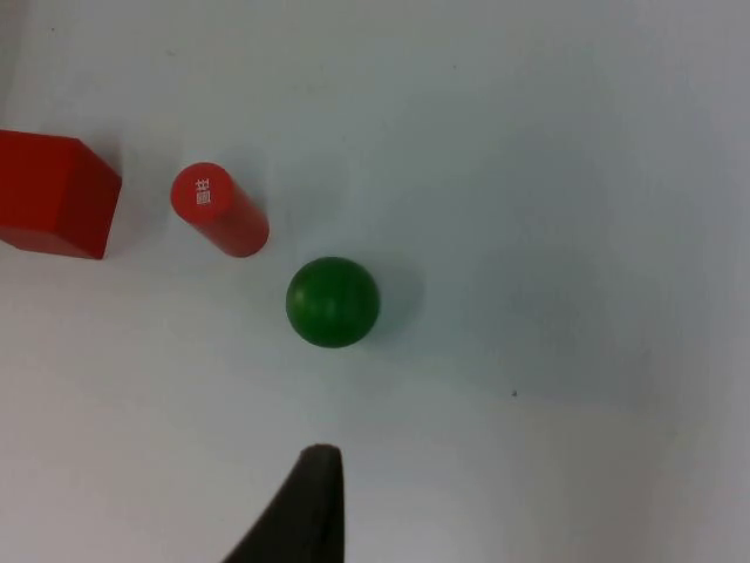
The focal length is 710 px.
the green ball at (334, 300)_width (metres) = 0.044
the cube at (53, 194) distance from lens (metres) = 0.337
